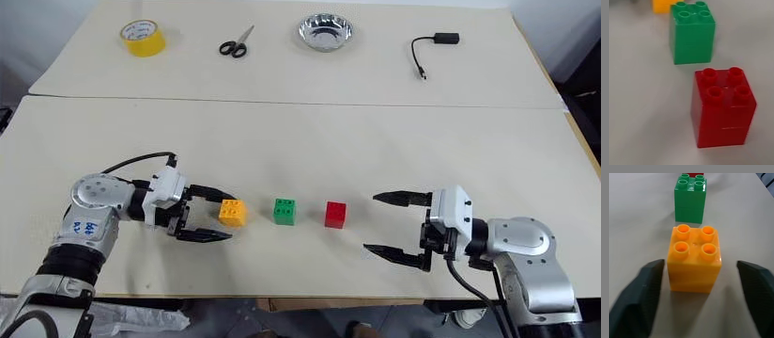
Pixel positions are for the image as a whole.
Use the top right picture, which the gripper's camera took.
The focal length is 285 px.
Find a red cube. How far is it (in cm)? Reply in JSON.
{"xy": [723, 106], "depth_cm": 15.3}
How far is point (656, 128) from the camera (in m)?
0.187
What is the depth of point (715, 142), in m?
0.174
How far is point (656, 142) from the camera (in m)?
0.180
